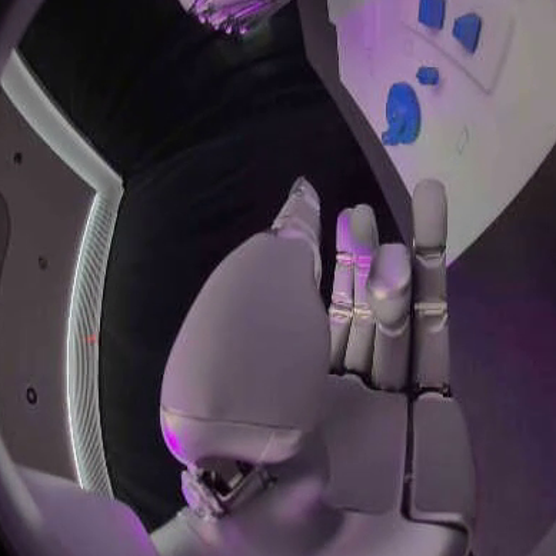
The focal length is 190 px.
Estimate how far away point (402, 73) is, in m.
0.16
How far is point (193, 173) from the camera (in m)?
0.90
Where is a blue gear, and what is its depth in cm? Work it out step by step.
Pixel: (399, 112)
Edge pixels: (399, 144), (407, 84)
Size in pixels = sqrt((407 - 399)^2 + (144 - 84)^2) = 61 px
Physical size ≈ 5.8 cm
Depth = focal length * physical size / size in pixels = 190 * 5.8 / 61 = 18.1 cm
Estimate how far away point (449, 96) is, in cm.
11.3
